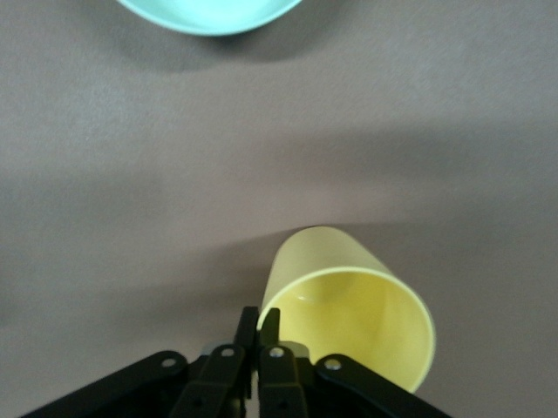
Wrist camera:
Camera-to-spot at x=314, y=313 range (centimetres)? Approx. 20.9 cm.
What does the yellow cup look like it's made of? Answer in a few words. Smooth plastic
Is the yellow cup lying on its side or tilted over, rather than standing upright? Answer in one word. Yes
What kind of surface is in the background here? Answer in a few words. A plain greyish surface
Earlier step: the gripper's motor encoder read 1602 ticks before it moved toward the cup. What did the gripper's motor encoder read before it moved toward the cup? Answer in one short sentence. The encoder read 1602 ticks.
